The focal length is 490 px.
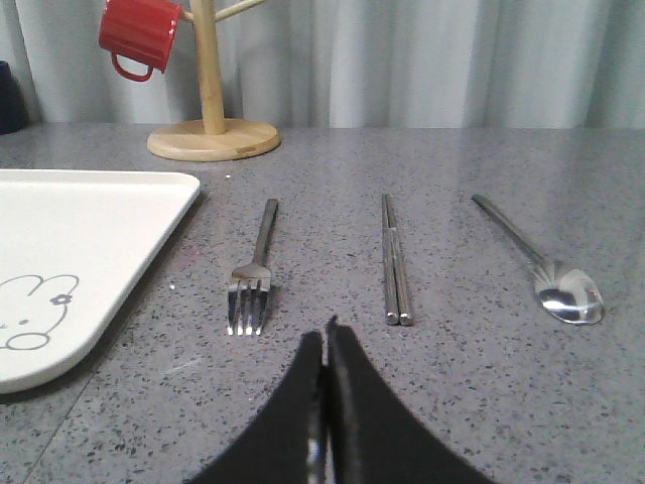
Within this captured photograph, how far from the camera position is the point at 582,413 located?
215mm

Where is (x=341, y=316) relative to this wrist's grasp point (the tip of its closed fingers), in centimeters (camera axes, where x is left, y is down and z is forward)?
(-0.9, 1.6, 16.0)

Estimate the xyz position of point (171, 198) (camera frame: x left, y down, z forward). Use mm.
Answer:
(126, -27, 424)

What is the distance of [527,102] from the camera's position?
2.087ft

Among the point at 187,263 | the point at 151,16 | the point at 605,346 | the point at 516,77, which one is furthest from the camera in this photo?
the point at 516,77

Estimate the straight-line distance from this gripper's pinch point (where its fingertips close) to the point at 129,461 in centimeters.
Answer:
12.1

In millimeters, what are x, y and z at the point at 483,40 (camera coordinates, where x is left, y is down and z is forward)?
(-198, -228, 603)

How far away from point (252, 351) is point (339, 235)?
5.48 inches

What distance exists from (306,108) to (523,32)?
27.8 cm

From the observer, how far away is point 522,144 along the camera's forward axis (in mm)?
582

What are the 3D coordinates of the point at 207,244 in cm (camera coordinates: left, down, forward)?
(8.0, 1.0, 35.3)

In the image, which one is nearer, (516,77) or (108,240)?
(108,240)

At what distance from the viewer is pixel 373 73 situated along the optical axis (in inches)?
24.42

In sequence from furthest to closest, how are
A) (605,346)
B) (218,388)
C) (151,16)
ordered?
(151,16), (605,346), (218,388)

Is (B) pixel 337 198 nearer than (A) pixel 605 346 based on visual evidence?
No

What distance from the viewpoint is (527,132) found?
633 mm

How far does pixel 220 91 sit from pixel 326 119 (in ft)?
0.504

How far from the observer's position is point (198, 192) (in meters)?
0.414

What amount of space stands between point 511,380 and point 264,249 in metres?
0.178

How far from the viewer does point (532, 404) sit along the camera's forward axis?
0.717ft

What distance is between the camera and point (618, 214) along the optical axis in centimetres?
40.3

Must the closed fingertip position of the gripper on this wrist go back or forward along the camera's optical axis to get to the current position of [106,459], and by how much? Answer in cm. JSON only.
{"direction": "forward", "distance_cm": 7.7}

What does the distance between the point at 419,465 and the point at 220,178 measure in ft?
1.417

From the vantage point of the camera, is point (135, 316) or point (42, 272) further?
point (42, 272)

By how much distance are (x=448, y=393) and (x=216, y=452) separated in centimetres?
10.3

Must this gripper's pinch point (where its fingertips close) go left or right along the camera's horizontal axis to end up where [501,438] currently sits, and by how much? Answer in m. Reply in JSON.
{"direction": "right", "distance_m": 0.071}

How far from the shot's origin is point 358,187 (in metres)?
0.457
